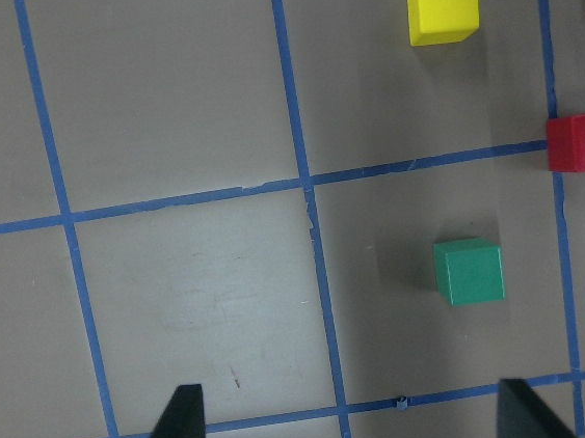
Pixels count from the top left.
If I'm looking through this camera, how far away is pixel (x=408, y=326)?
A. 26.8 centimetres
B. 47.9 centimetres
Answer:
B
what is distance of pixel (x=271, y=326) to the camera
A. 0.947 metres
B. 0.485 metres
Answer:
B
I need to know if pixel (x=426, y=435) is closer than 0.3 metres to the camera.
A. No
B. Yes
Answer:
A
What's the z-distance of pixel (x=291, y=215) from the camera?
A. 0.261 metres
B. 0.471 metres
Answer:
B
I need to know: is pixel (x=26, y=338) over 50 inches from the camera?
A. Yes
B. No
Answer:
B
